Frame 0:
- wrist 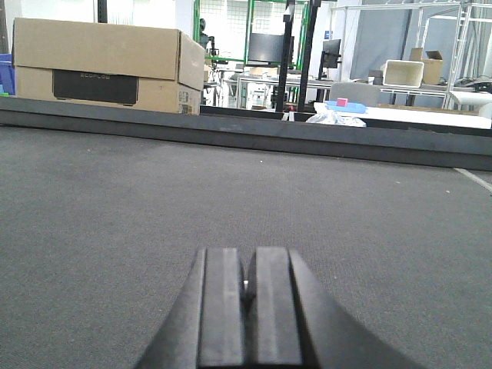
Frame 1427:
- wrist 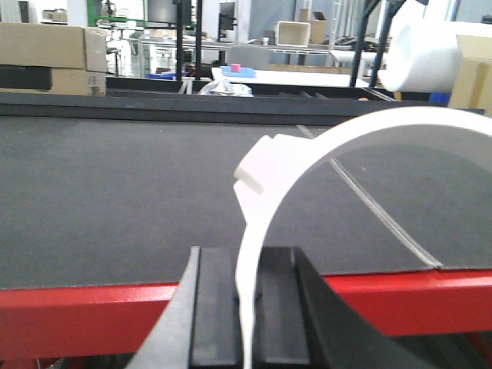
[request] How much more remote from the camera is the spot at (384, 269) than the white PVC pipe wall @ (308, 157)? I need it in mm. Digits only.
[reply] 472
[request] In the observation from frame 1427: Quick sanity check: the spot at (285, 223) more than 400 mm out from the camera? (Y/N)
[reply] Y.
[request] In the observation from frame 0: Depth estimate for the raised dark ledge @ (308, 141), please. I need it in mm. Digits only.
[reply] 969
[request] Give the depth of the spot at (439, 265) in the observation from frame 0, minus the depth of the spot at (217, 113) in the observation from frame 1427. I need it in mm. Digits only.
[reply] -798
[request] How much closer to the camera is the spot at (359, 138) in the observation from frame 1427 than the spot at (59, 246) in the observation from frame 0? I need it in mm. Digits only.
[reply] 340
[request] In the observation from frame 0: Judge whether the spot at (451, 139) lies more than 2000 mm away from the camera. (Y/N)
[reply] N.
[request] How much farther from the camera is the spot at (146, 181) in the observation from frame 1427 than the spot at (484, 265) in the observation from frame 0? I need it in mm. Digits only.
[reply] 365
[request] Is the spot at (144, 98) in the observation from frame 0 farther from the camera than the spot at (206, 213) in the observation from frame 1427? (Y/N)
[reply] Y.
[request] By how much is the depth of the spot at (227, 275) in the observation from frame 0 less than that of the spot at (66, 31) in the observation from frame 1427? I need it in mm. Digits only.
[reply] 1055
